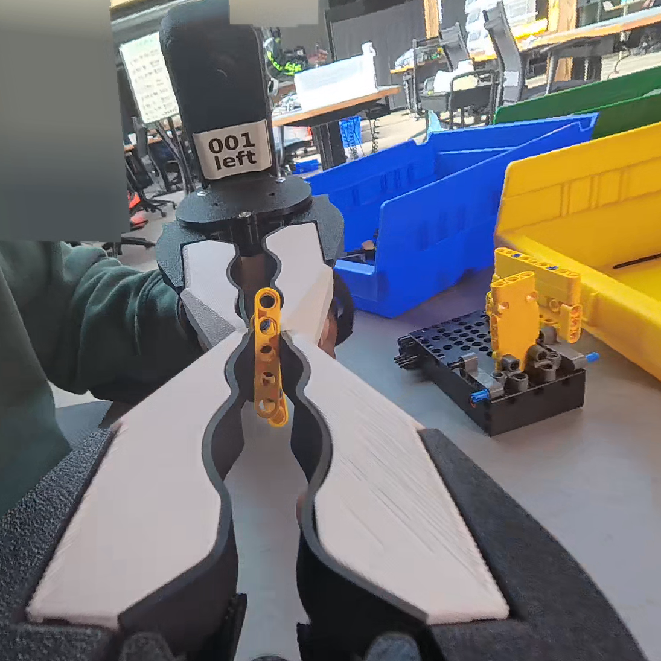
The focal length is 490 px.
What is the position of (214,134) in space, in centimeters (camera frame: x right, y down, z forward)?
(-6.2, -9.9, 25.5)

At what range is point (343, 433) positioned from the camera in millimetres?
94

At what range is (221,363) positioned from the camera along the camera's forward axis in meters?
0.11

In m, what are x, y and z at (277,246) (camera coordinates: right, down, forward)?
(-0.026, -0.037, 0.225)

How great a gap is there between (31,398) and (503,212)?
0.39 metres

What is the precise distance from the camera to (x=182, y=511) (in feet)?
0.24

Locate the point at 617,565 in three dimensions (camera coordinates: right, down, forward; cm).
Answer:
(11.2, 9.5, 20.0)

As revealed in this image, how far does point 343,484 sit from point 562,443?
0.22 meters

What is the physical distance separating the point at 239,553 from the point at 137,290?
0.747ft

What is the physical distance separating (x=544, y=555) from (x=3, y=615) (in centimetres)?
7.5

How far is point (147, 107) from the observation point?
7.359 ft

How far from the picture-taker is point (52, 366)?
0.39 metres

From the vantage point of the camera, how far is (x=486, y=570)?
0.07 m

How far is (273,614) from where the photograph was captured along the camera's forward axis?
0.20 m

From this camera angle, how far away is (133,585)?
0.197 feet

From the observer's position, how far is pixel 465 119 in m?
2.87
